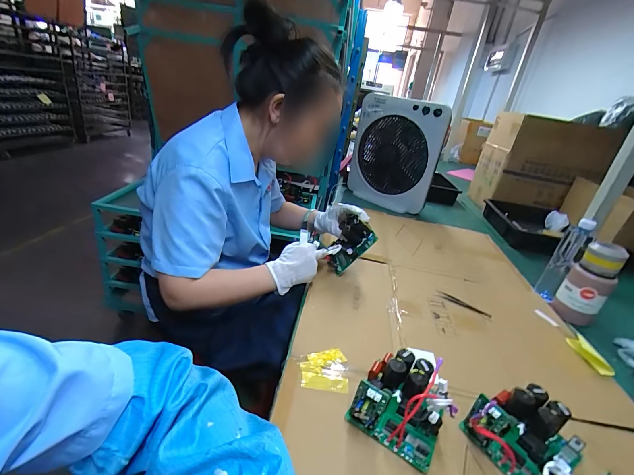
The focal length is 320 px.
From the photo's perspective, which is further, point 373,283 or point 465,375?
point 373,283

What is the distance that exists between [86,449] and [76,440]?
0.013 m

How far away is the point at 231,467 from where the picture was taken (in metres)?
0.254

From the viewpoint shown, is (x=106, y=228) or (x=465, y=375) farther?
(x=106, y=228)

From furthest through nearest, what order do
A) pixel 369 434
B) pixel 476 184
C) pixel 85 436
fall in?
pixel 476 184 > pixel 369 434 > pixel 85 436

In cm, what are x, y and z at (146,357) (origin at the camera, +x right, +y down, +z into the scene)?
(-16.8, 11.8, 31.1)

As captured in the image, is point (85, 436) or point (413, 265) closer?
point (85, 436)

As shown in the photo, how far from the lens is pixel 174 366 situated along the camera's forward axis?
0.319 meters

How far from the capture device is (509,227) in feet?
3.964

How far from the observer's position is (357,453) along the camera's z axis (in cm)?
41.4

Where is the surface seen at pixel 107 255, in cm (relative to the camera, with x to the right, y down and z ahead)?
(-87.0, 7.6, 131.5)

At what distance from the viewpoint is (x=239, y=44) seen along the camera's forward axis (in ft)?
2.043

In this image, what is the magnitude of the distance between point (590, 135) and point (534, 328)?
3.810 ft

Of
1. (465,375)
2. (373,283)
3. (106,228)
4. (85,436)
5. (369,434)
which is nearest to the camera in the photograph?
(85,436)

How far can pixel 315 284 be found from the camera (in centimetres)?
73.5

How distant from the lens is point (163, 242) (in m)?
0.585

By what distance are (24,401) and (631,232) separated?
67.30 inches

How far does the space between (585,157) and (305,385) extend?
1.611m

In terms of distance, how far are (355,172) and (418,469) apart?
50.12 inches

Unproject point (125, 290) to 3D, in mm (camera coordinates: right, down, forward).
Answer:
(-853, 235, 1405)

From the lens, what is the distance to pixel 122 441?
270mm

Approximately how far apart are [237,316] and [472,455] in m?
0.527

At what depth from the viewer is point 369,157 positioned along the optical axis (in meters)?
1.435
